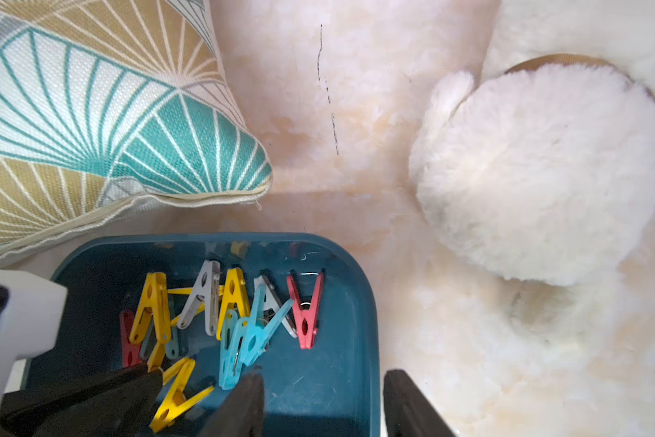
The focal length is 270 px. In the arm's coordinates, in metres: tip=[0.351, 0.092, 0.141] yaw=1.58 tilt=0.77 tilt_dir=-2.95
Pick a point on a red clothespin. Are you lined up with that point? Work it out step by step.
Red clothespin: at (305, 317)
Where the gripper would land if lowered vertically: (349, 356)
Gap right in the picture: about -0.034 m
Gap up in the picture: about 0.027 m
Picture right, in the arm's axes = (cos(yaw), sin(yaw)) = (cos(1.58), sin(1.58)) = (-0.009, 1.000)
Picture up, in the arm's axes = (-sin(yaw), cos(yaw)) = (-1.000, -0.009)
Move = gap right * picture right + gap up * picture up = -0.034 * (-0.009, 1.000) + 0.027 * (-1.000, -0.009) = (-0.027, -0.034) m
Goal = tip + move = (0.351, 0.092) + (-0.027, -0.034) = (0.324, 0.058) m
Distance to move = sqrt((-0.027)^2 + (-0.034)^2) = 0.043 m
Lined up (within 0.02 m)? 0.043 >= 0.02, so no
